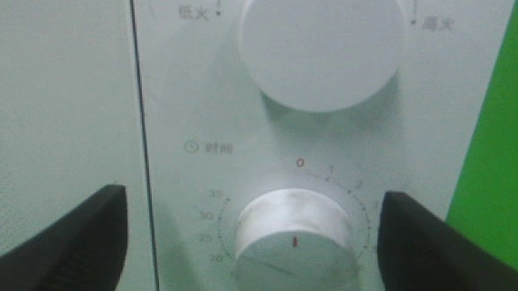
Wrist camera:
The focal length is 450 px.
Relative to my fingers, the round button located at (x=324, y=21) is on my right.
